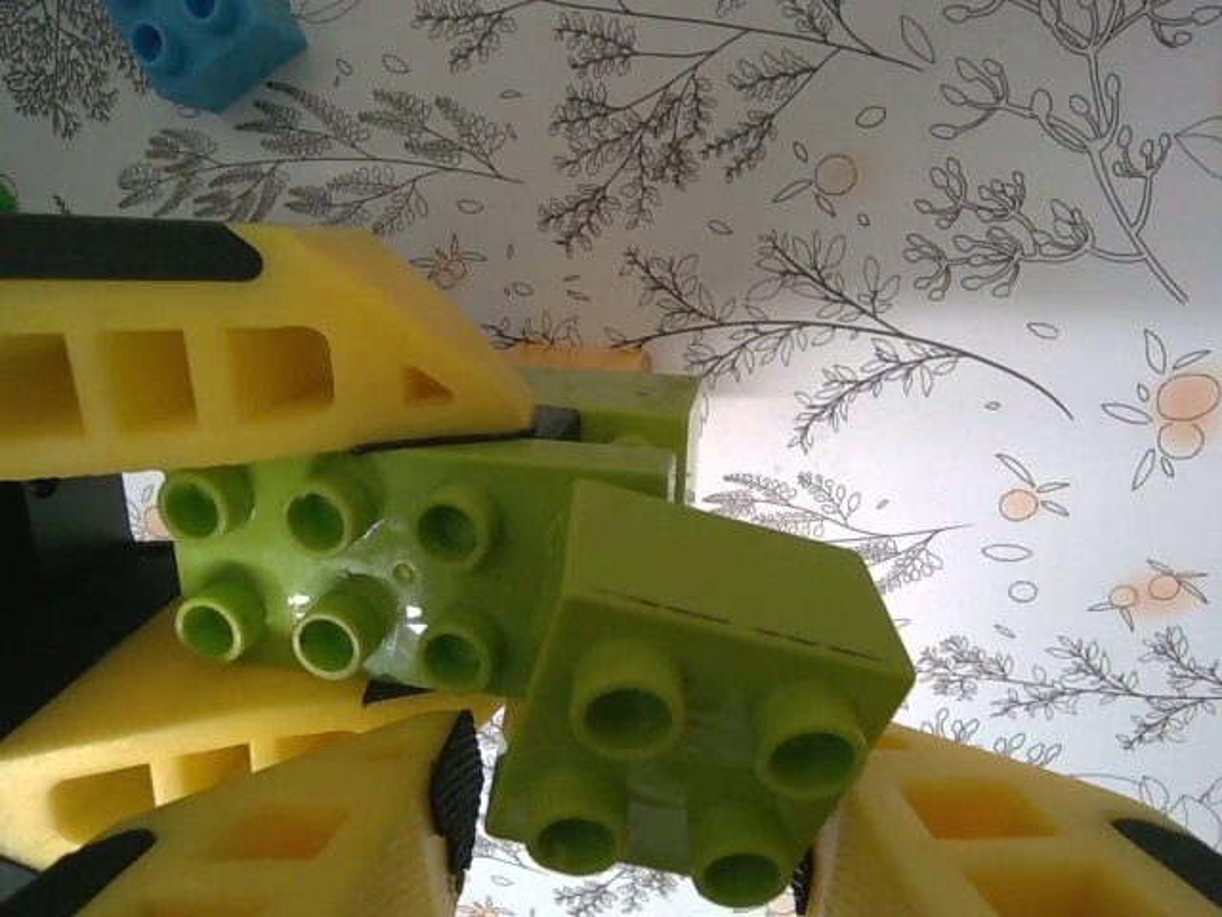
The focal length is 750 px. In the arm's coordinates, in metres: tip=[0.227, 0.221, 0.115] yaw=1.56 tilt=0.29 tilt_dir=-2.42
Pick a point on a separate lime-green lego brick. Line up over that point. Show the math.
Separate lime-green lego brick: at (722, 673)
Where the gripper would land: (626, 742)
Gap right in the image ≈ 0.013 m
Gap up in the image ≈ 0.023 m
Image right, in the arm's axes = (cos(yaw), sin(yaw)) = (cos(1.56), sin(1.56)) = (0.011, 1.000)
Image up, in the arm's axes = (-sin(yaw), cos(yaw)) = (-1.000, 0.011)
Move = gap right × image right + gap up × image up = 0.013 × (0.011, 1.000) + 0.023 × (-1.000, 0.011) = (-0.023, 0.013) m
Target = tip + move = (0.227, 0.221) + (-0.023, 0.013) = (0.204, 0.234) m
Length of the move = √((-0.023)² + 0.013²) = 0.026 m
Lined up to begin with (within 0.02 m)? 0.026 ≥ 0.02, so no
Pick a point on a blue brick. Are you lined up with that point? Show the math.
Blue brick: at (205, 52)
Where the gripper would land: (626, 742)
Gap right in the image ≈ -0.107 m
Gap up in the image ≈ 0.109 m
Image right, in the arm's axes = (cos(yaw), sin(yaw)) = (cos(1.56), sin(1.56)) = (0.011, 1.000)
Image up, in the arm's axes = (-sin(yaw), cos(yaw)) = (-1.000, 0.011)
Move = gap right × image right + gap up × image up = -0.107 × (0.011, 1.000) + 0.109 × (-1.000, 0.011) = (-0.110, -0.106) m
Target = tip + move = (0.227, 0.221) + (-0.110, -0.106) = (0.117, 0.115) m
Length of the move = √((-0.110)² + (-0.106)²) = 0.153 m
Lined up (within 0.02 m)? 0.153 ≥ 0.02, so no
